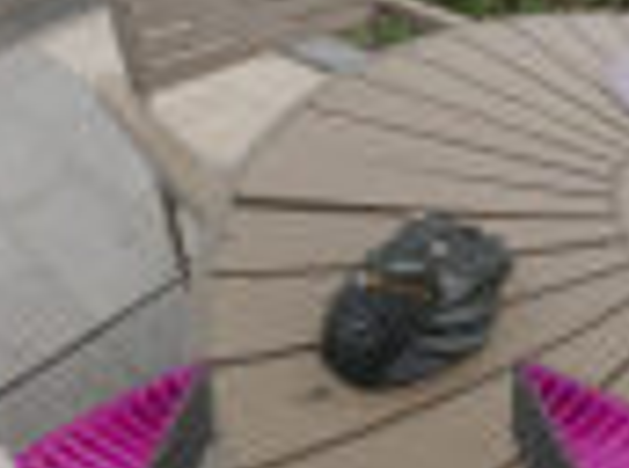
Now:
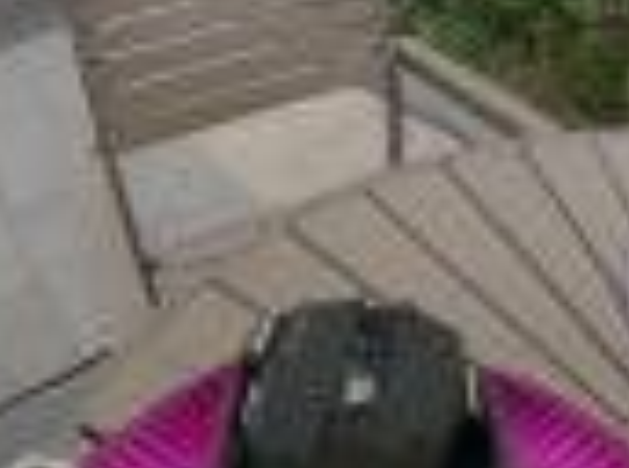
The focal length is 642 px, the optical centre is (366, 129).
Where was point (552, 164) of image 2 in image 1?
[534, 30]
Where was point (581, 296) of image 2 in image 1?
[578, 94]
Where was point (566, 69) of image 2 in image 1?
hidden
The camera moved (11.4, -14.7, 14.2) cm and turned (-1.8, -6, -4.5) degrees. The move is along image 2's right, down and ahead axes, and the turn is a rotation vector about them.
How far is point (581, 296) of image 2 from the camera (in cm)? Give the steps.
Same point in image 1: (578, 94)
Lens distortion: too large to triangulate
Depth by eye: about 41.1 cm
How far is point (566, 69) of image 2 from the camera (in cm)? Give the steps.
Same point in image 1: hidden, so can't triangulate
Depth by eye: about 196.8 cm
